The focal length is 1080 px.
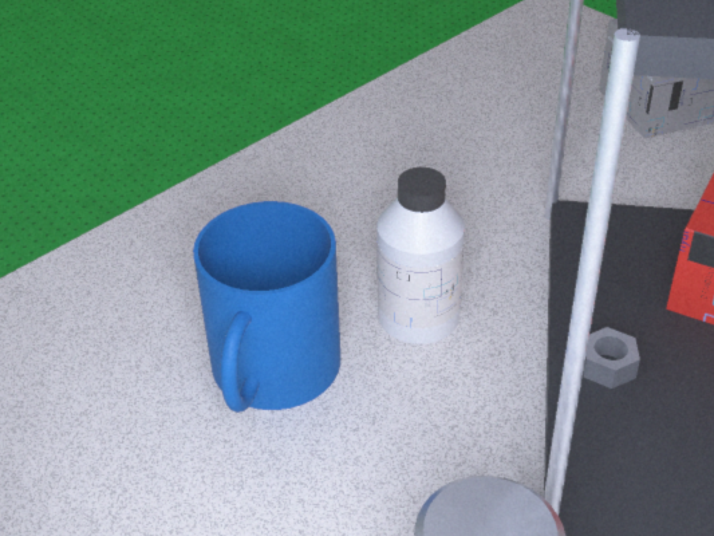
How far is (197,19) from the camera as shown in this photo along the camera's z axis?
2365mm

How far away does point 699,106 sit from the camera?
0.895 m

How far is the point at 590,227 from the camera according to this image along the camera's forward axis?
44.1 centimetres

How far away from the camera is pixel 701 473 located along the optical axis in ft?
2.059

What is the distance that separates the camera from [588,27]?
1036 millimetres

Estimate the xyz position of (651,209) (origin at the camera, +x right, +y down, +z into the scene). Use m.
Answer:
(0.216, -0.043, 0.805)

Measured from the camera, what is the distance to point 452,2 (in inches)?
94.17

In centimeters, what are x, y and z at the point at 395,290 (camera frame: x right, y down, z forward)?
(2.5, 1.4, 70.4)

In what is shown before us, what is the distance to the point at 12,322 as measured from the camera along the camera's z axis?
2.471 feet

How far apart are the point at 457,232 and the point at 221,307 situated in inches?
6.21

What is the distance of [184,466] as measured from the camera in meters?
0.657

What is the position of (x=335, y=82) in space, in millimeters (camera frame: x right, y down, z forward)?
(-43, -371, 2159)

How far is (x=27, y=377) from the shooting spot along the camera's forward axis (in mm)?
714

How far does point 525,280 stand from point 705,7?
0.390m
